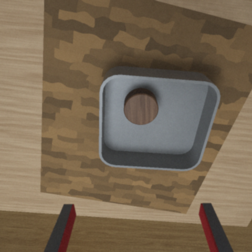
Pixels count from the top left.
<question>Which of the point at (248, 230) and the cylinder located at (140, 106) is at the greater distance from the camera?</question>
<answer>the point at (248, 230)</answer>
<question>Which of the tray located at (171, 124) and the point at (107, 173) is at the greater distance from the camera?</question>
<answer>the point at (107, 173)</answer>
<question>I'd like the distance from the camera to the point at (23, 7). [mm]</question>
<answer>roughly 228 millimeters</answer>
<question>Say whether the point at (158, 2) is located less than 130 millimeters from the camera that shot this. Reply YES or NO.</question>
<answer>NO</answer>
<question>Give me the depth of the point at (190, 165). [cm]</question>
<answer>roughly 29 centimeters</answer>
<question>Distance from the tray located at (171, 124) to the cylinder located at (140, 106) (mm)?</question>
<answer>roughly 60 millimeters</answer>
